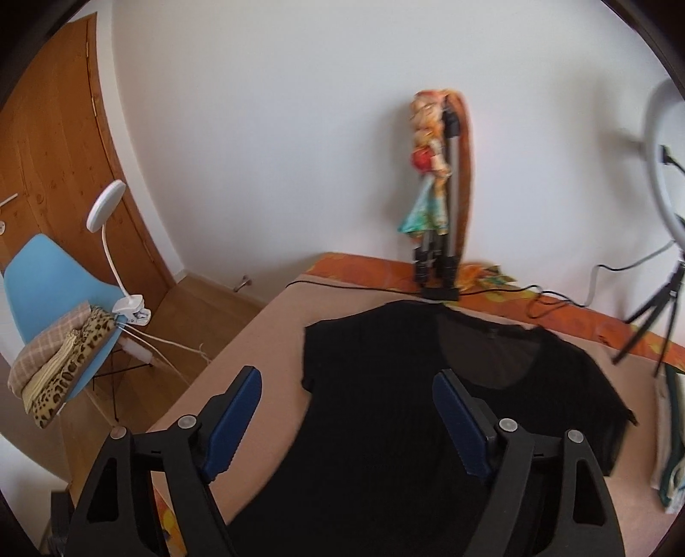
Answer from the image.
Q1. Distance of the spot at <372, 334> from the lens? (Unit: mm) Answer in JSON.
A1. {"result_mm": 401}

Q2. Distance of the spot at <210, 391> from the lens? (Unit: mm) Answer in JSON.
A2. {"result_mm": 376}

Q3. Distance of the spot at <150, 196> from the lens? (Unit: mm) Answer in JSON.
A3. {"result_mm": 1106}

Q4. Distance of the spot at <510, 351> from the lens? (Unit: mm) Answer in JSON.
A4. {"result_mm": 323}

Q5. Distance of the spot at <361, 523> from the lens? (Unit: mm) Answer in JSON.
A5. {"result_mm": 196}

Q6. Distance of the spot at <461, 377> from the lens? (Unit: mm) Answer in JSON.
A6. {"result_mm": 312}

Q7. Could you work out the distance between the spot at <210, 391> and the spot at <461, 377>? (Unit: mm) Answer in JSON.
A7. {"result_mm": 385}

